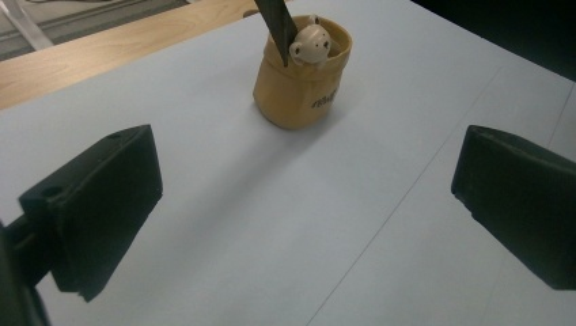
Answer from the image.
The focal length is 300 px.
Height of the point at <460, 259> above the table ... 0.000 meters.
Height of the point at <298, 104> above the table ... 0.036 meters.
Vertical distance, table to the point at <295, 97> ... 0.042 meters.
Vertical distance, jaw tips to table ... 0.131 meters.
